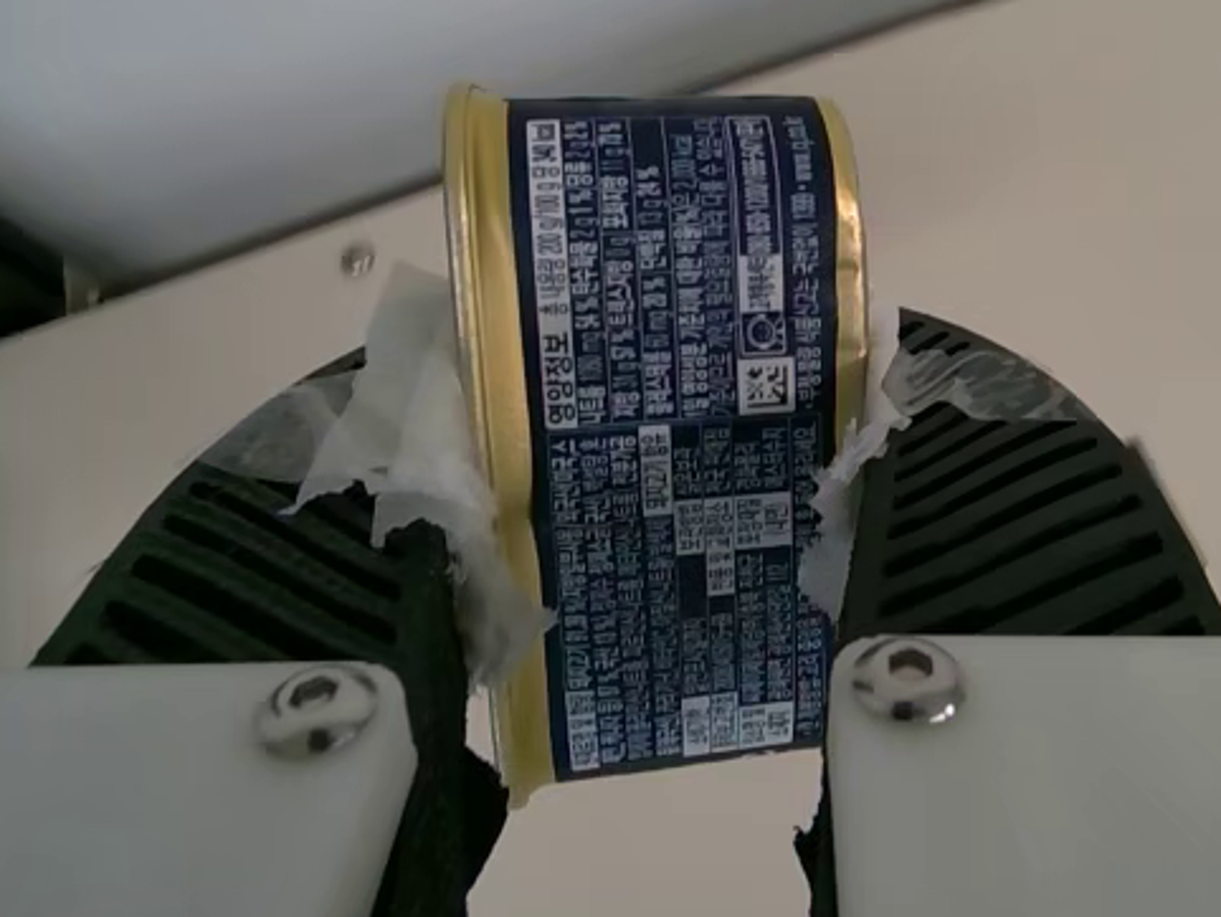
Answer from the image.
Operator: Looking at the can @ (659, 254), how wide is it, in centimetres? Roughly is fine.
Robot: 4
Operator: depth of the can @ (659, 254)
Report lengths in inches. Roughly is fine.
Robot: 4
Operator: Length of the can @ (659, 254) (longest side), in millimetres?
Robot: 78
